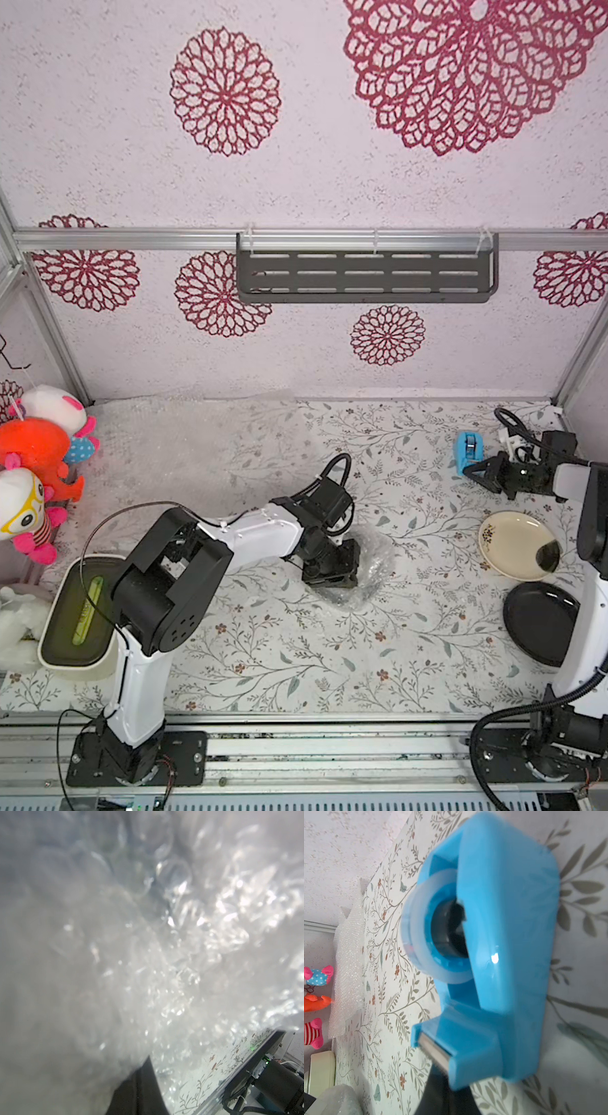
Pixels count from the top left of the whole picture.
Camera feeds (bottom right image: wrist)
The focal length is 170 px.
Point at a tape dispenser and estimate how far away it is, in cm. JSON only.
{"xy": [495, 942], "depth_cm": 5.6}
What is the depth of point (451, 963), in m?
0.072
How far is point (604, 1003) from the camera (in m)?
0.061
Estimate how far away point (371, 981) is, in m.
0.308
